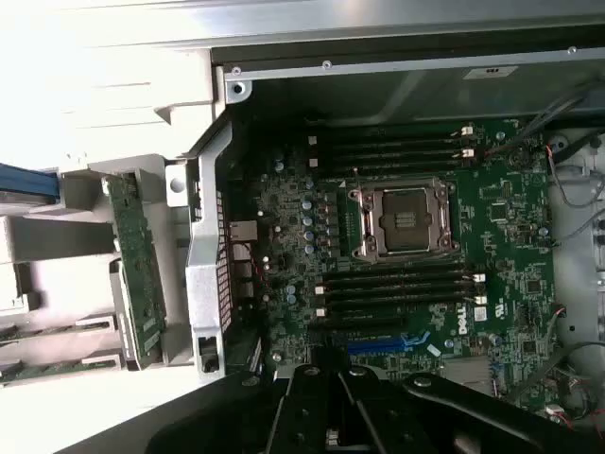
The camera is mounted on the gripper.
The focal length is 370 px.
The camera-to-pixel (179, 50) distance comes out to 20 centimetres.
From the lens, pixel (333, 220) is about 35 centimetres away.
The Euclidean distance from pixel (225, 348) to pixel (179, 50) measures 17 centimetres.
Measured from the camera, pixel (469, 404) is 9 centimetres away.
